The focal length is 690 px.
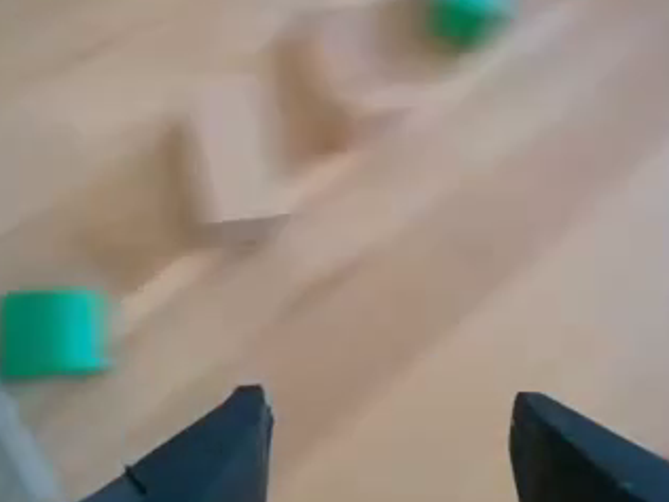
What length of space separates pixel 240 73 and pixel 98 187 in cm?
8.4

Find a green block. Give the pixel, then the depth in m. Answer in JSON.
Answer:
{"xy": [49, 333], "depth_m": 0.244}

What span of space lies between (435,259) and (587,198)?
0.09m

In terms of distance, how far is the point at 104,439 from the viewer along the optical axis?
252 millimetres

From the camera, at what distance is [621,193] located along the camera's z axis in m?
0.35

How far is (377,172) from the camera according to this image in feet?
1.05

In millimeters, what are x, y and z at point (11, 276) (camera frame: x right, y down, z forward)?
(-125, 10, 263)

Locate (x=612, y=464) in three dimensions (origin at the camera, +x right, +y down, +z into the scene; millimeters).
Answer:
(32, 25, 77)

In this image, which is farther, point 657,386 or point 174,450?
point 657,386

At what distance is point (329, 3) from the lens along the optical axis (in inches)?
13.50

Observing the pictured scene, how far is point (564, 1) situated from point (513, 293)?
0.17 metres

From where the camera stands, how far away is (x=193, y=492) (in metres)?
0.07

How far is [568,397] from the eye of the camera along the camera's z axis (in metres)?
0.30

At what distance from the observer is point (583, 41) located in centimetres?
37.7

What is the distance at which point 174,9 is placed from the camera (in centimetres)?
32.0

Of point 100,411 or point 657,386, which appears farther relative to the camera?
point 657,386

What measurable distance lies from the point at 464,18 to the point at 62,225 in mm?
210

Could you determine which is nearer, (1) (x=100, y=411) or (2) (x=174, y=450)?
(2) (x=174, y=450)
